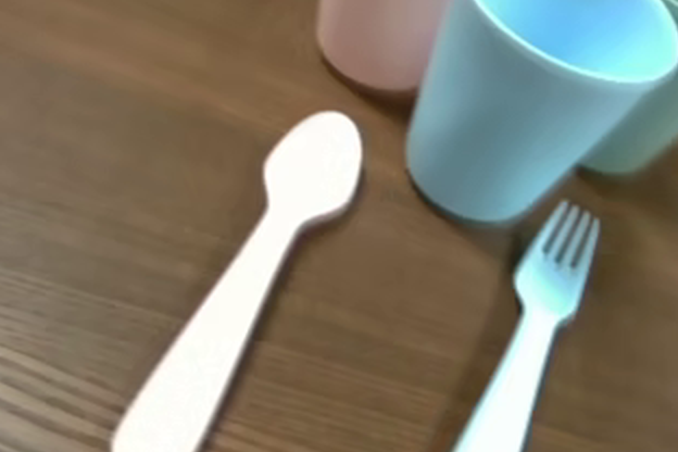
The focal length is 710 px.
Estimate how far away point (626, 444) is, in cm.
24.1
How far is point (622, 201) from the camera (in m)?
0.310
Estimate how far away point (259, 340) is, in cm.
22.7
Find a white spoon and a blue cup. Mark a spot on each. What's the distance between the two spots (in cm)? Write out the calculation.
White spoon: at (316, 155), depth ≈ 26.8 cm
Blue cup: at (524, 64), depth ≈ 20.6 cm
Difference across the image ≈ 6.3 cm
Depth difference = 26.8 - 20.6 = 6.2 cm
Total distance = sqrt(difference across the image^2 + depth difference^2) = sqrt(6.3^2 + 6.2^2) = 8.8 cm
